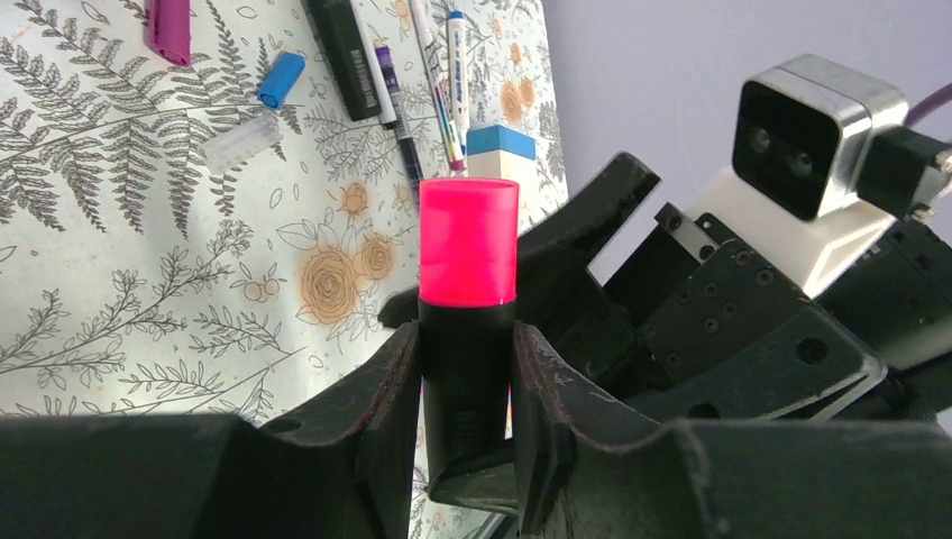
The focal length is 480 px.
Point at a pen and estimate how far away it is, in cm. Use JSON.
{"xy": [404, 137], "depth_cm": 32.6}
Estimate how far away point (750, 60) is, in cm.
47.4
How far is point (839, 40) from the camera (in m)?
0.437
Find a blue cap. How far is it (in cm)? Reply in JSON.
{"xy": [285, 72], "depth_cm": 24.5}
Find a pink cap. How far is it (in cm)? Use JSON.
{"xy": [467, 207], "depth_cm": 12.0}
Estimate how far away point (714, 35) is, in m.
0.483
